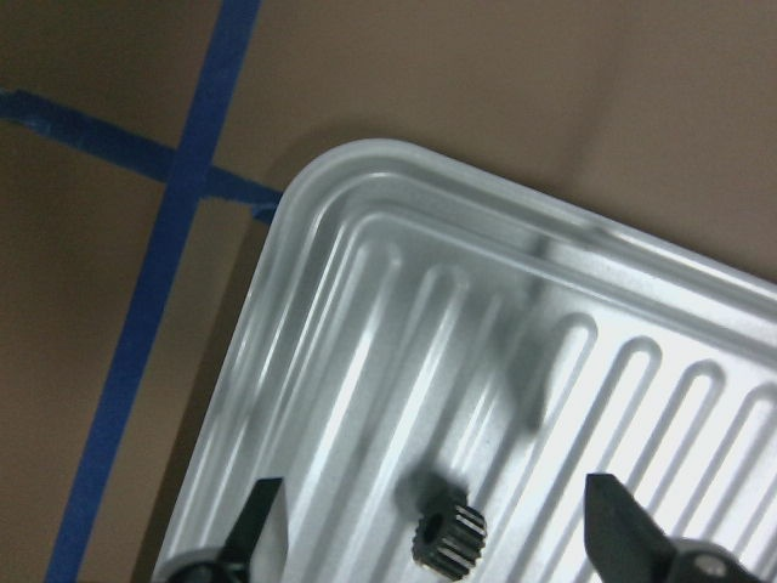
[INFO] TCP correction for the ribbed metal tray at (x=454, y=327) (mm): 7 right, 46 up
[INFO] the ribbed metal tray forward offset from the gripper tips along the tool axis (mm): 10
